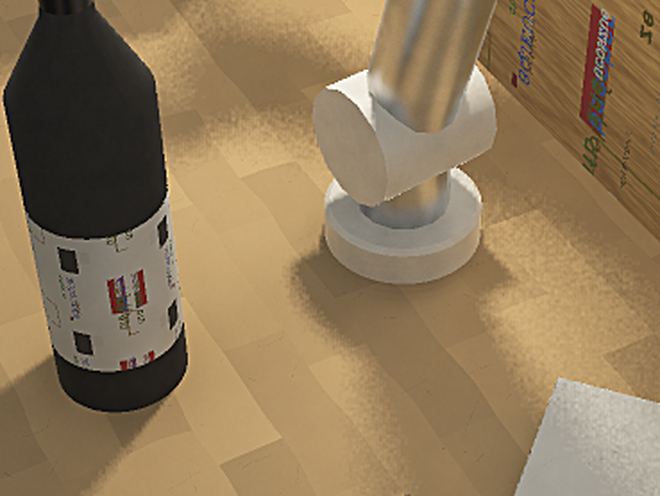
[request] So how far away from us is the bottle @ (95, 201) in this picture? Give it in centimeters. No need to be exact.
[reply] 92 cm
[request] depth of pixel (117, 348)
Give it in centimeters. No need to be exact.
[reply] 101 cm
[request] Can you tell me which is farther away, pixel (621, 258) or pixel (659, 475)?
[reply] pixel (621, 258)
[request] Camera distance of pixel (122, 409)? Give it in centimeters. No need to be exact.
[reply] 105 cm
[request] Give the 3D distance separating pixel (353, 147) and the bottle @ (95, 201). Give it in centimeters. No need to be exact.
[reply] 22 cm
[request] Depth reading at pixel (353, 147)? Give it in centimeters. No need to be exact.
[reply] 108 cm
[request] Estimate the distance between the camera and pixel (376, 102). Give it in centimeters. No need to be exact.
[reply] 105 cm
